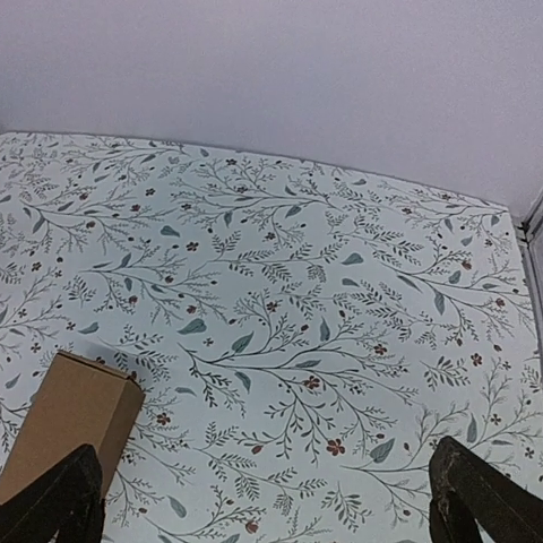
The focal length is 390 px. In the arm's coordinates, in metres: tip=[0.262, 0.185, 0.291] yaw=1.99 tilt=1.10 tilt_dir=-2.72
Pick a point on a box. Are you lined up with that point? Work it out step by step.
Box: pixel (86, 402)
Going straight down, the gripper lands at: (264, 511)
Error right in the picture ≈ -0.169 m
Error up in the picture ≈ 0.091 m
Picture right, in the arm's axes = (cos(yaw), sin(yaw)) = (cos(1.99), sin(1.99)) = (-0.407, 0.913)
Picture up, in the arm's axes = (-sin(yaw), cos(yaw)) = (-0.913, -0.407)
Move = error right × picture right + error up × picture up = -0.169 × (-0.407, 0.913) + 0.091 × (-0.913, -0.407) = (-0.014, -0.191) m
Goal = tip + move = (0.262, 0.185) + (-0.014, -0.191) = (0.248, -0.006) m
Length of the move = √((-0.014)² + (-0.191)²) = 0.192 m
Lined up (within 0.02 m)? 0.192 ≥ 0.02, so no
